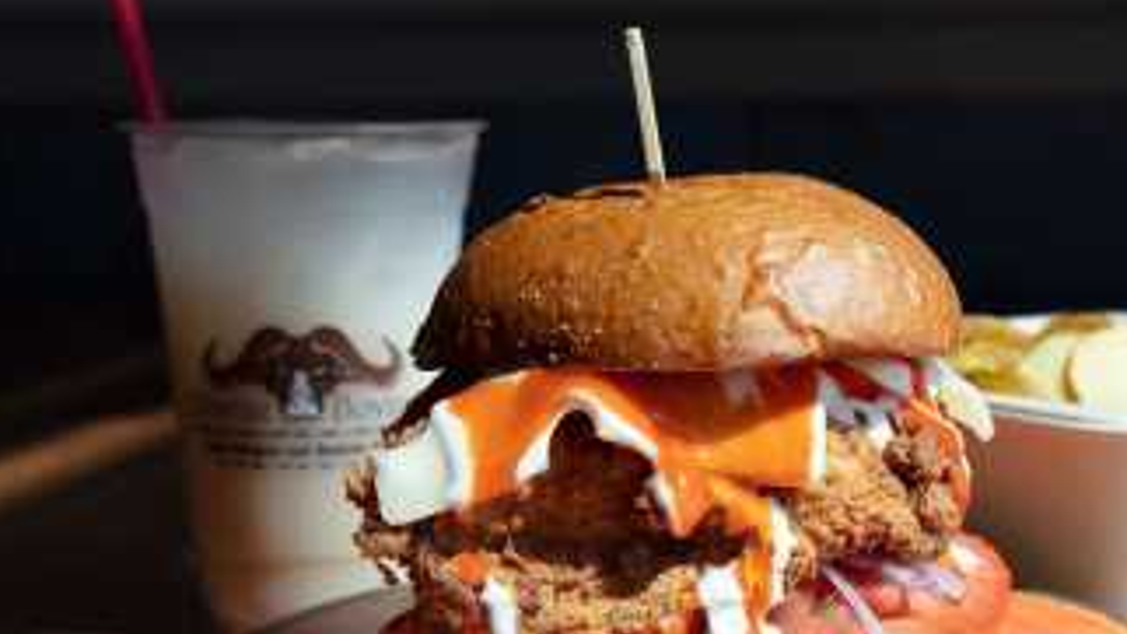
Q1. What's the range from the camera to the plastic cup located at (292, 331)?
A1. 76.2 centimeters

